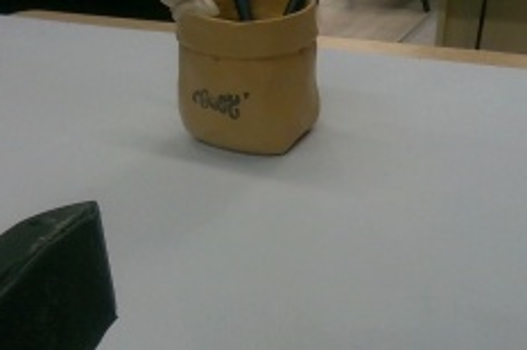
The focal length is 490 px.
Distance of the tan cup from the lens? Round it.
About 27 cm.

Could you tell me whether the tan cup would fit into a gap 5.3 cm wide? Yes or no?
No.

